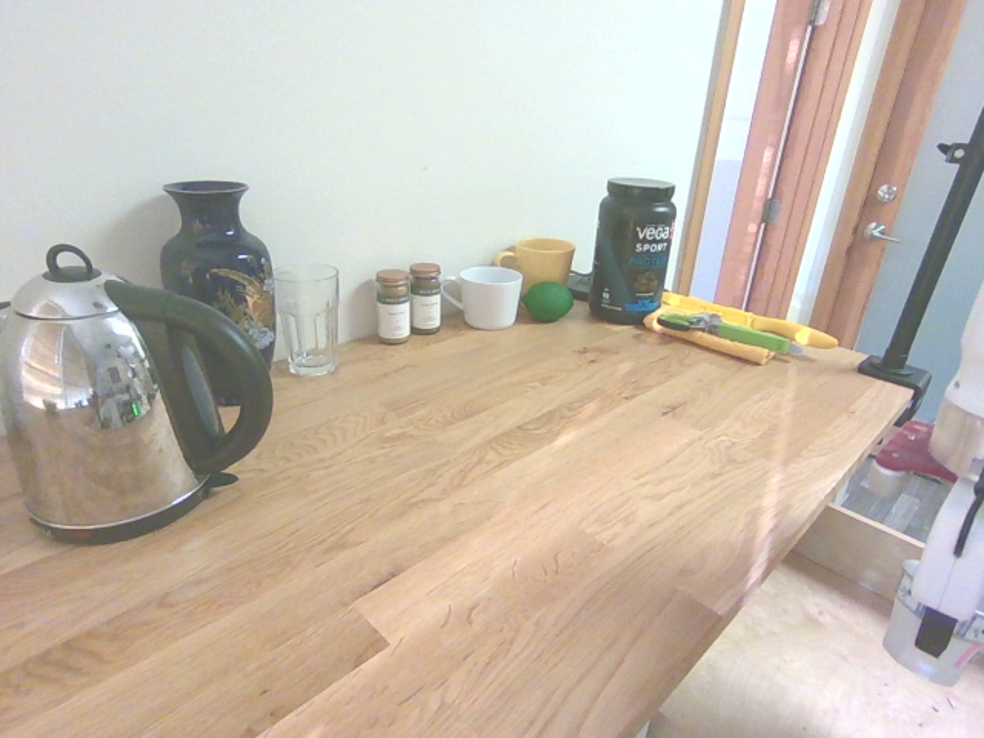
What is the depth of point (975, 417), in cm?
41.3
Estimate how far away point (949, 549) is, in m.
0.393
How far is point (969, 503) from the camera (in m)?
0.397
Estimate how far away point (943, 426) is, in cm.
44.0
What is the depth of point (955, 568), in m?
0.392
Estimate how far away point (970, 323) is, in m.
0.420
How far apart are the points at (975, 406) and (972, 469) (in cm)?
4.5
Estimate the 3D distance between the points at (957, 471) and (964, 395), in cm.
5.5
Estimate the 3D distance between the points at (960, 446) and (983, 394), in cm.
4.1
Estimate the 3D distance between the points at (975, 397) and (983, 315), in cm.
5.6
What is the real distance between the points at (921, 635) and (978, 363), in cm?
24.8
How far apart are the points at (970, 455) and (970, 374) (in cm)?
5.7
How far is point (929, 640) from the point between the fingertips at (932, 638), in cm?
0.8
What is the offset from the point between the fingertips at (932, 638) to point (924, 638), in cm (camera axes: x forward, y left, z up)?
-0.3, 0.8, 0.1
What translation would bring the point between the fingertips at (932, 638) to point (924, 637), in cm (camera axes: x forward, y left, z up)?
-0.3, 0.9, 0.3
